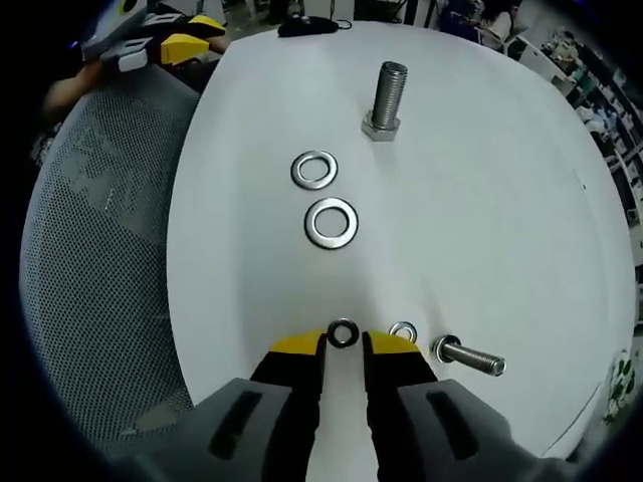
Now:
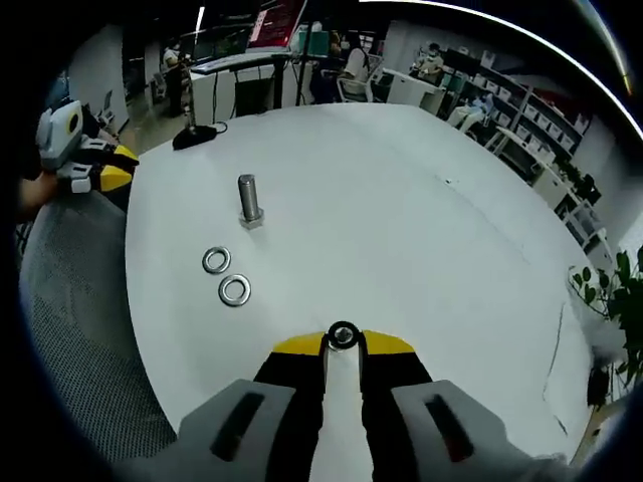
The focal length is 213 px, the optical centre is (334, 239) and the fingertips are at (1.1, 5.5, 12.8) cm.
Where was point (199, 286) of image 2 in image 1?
[278, 200]
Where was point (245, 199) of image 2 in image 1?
[382, 96]
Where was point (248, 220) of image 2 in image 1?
[377, 128]
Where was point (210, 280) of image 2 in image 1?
[297, 197]
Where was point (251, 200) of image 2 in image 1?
[391, 101]
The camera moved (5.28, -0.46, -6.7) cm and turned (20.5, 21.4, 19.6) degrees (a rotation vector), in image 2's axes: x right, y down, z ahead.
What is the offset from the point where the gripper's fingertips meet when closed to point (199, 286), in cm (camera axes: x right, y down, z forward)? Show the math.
Same point in image 1: (278, 200)
Lens distortion: too large to triangulate
Depth ≈ 19.1 cm
Right of the camera ≈ -14.5 cm
Down from the camera ≈ 5.0 cm
Offset = (right, down, depth) − fingertips = (-14.5, 5.0, 19.1) − (1.1, 5.5, 12.8) = (-15.6, -0.5, 6.3) cm
Is that point where the fingertips would close? no
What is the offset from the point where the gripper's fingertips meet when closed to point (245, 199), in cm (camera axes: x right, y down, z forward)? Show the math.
Same point in image 1: (382, 96)
Lens distortion: too large to triangulate
Depth ≈ 21.9 cm
Right of the camera ≈ -9.9 cm
Down from the camera ≈ -4.5 cm
Offset = (right, down, depth) − fingertips = (-9.9, -4.5, 21.9) − (1.1, 5.5, 12.8) = (-11.0, -10.0, 9.1) cm
Is that point where the fingertips would close? no
